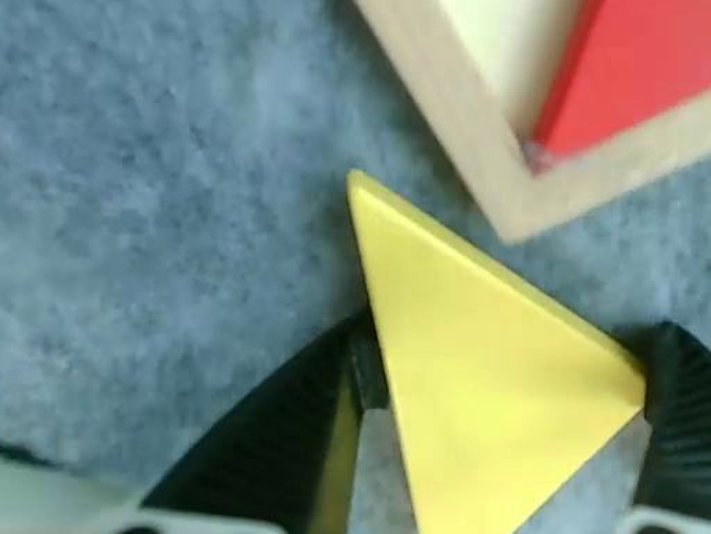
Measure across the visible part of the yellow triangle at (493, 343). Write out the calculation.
Physical span: about 3.6 cm
Edge pixels: (386, 366), (589, 324)
Span in the image = sqrt((589 - 386)^2 + (366 - 324)^2) = 207 px
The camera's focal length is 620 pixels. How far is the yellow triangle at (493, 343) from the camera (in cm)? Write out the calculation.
Distance = focal length * physical span / span in the image = 620 * 3.6 / 207 = 10.8 cm
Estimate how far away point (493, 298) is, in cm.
10.1
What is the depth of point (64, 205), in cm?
11.0
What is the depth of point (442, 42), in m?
0.087
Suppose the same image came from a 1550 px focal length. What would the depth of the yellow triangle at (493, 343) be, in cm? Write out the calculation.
Distance = focal length * physical span / span in the image = 1550 * 3.6 / 207 = 27.0 cm
